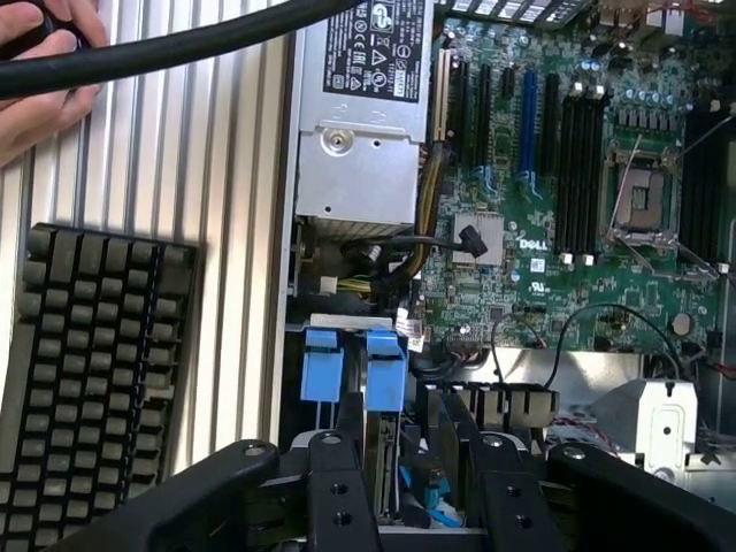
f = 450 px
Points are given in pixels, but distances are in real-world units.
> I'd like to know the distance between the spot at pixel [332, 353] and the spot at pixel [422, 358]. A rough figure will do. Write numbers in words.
Six inches
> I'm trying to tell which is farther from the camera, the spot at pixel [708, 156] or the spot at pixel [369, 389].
The spot at pixel [708, 156]
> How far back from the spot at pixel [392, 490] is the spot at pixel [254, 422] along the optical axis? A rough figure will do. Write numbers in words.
Five inches
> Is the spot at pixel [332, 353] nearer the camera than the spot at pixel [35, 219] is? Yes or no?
Yes
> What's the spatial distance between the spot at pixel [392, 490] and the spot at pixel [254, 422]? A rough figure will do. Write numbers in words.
Seven inches
